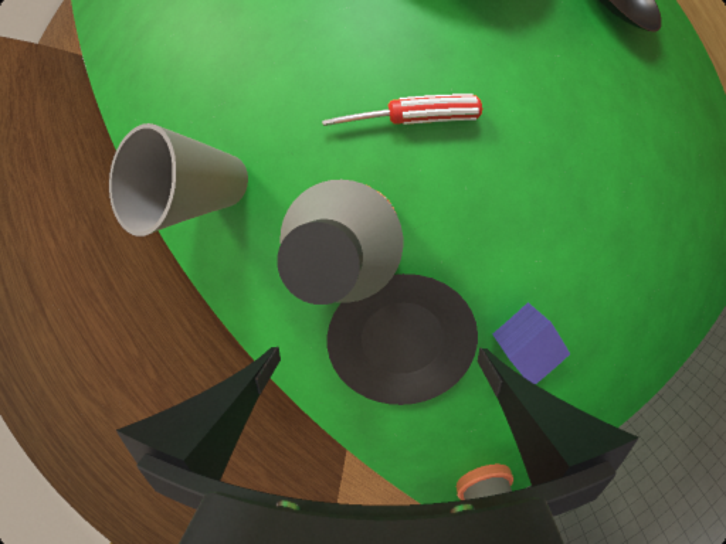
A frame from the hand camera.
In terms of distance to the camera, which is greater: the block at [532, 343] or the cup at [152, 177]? I'd go with the block.
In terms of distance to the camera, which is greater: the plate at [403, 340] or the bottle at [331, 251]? I'd go with the plate.
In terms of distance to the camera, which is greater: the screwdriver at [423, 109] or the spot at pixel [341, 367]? I'd go with the spot at pixel [341, 367].
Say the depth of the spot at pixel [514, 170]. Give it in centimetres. Depth: 21.7 centimetres.
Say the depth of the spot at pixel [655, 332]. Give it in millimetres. 238 millimetres or so.
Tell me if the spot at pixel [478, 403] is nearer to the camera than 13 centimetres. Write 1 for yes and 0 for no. 0
